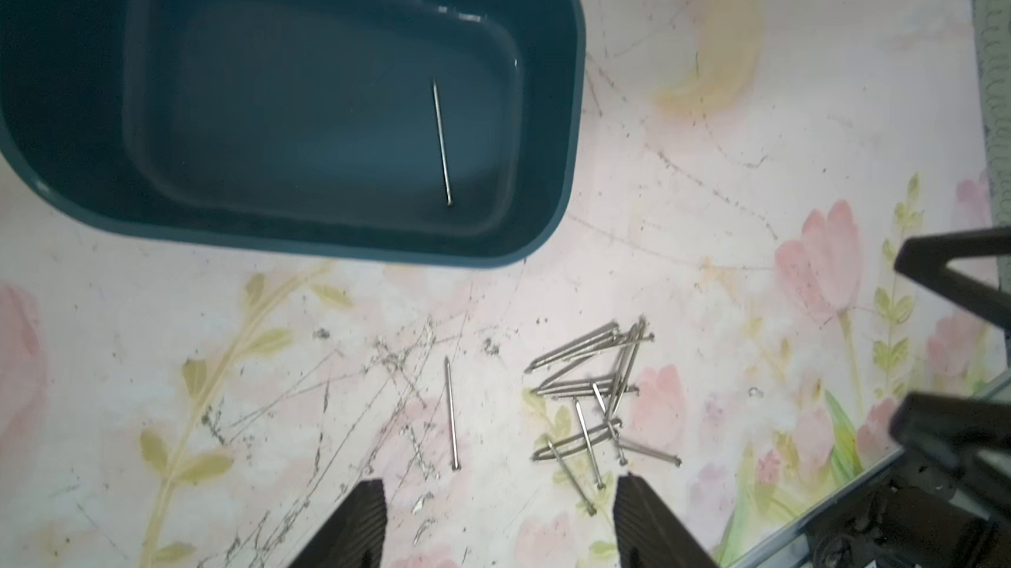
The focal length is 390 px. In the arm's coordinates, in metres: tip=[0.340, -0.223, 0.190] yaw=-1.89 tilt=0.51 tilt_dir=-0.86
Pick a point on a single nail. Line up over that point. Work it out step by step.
Single nail: at (450, 403)
Going straight down, the gripper lands at: (426, 347)
Error right in the picture: about 0.015 m
Error up in the picture: about -0.037 m
Picture right, in the arm's axes = (cos(yaw), sin(yaw)) = (cos(-1.89), sin(-1.89)) = (-0.314, -0.949)
Picture up, in the arm's axes = (-sin(yaw), cos(yaw)) = (0.949, -0.314)
Move = error right * picture right + error up * picture up = 0.015 * (-0.314, -0.949) + (-0.037) * (0.949, -0.314) = (-0.040, -0.003) m
Goal = tip + move = (0.340, -0.223) + (-0.040, -0.003) = (0.300, -0.226) m
Distance to move = sqrt((-0.040)^2 + (-0.003)^2) = 0.040 m
Lined up before moving (within 0.02 m)? 0.040 >= 0.02, so no
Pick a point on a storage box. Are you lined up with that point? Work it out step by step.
Storage box: at (54, 89)
Going straight down, the gripper lands at: (426, 347)
Error right in the picture: about -0.159 m
Error up in the picture: about 0.122 m
Picture right, in the arm's axes = (cos(yaw), sin(yaw)) = (cos(-1.89), sin(-1.89)) = (-0.314, -0.949)
Picture up, in the arm's axes = (-sin(yaw), cos(yaw)) = (0.949, -0.314)
Move = error right * picture right + error up * picture up = -0.159 * (-0.314, -0.949) + 0.122 * (0.949, -0.314) = (0.166, 0.113) m
Goal = tip + move = (0.340, -0.223) + (0.166, 0.113) = (0.506, -0.110) m
Distance to move = sqrt(0.166^2 + 0.113^2) = 0.201 m
Lined up (within 0.02 m)? 0.201 >= 0.02, so no
